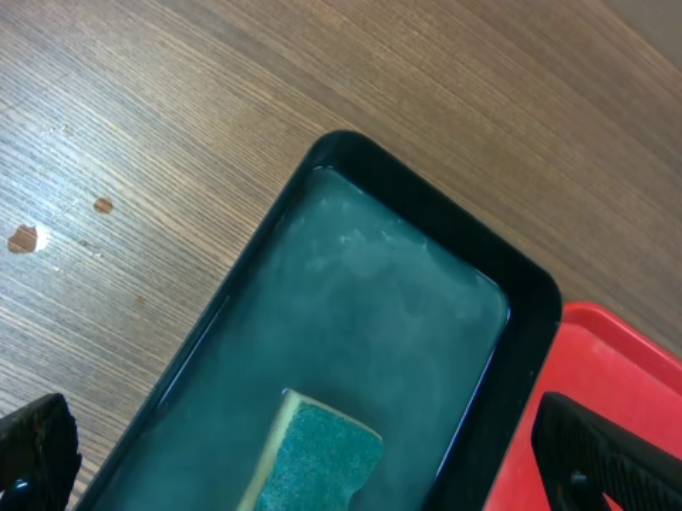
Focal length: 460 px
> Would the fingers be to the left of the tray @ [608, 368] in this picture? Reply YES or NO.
YES
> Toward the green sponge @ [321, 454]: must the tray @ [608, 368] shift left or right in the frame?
left
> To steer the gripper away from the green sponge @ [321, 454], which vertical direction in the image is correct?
up
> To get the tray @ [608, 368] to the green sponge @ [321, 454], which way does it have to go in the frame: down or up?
down
